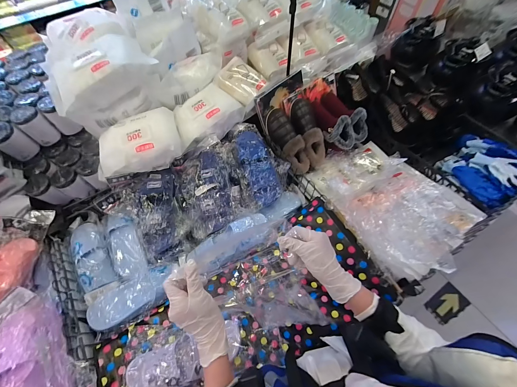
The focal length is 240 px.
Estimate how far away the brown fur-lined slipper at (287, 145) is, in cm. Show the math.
Edges: (267, 113), (308, 170)
Real size parallel to the image plane ≈ 28.4 cm
Apparent size = sqrt((308 - 267)^2 + (170 - 113)^2) = 70 px
Depth = focal length * real size / apparent size = 240 * 28.4 / 70 = 97.4 cm
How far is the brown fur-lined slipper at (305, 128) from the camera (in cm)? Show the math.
Edges: (294, 99), (321, 162)
Real size parallel to the image plane ≈ 28.7 cm
Apparent size = sqrt((321 - 294)^2 + (162 - 99)^2) = 69 px
Depth = focal length * real size / apparent size = 240 * 28.7 / 69 = 99.8 cm
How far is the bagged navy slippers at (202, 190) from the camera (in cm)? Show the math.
Edges: (195, 155), (216, 231)
Real size parallel to the image plane ≈ 28.2 cm
Apparent size = sqrt((216 - 195)^2 + (231 - 155)^2) = 79 px
Depth = focal length * real size / apparent size = 240 * 28.2 / 79 = 85.7 cm
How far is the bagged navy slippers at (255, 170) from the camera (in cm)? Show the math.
Edges: (242, 131), (267, 206)
Real size parallel to the image plane ≈ 29.2 cm
Apparent size = sqrt((267 - 242)^2 + (206 - 131)^2) = 79 px
Depth = focal length * real size / apparent size = 240 * 29.2 / 79 = 88.7 cm
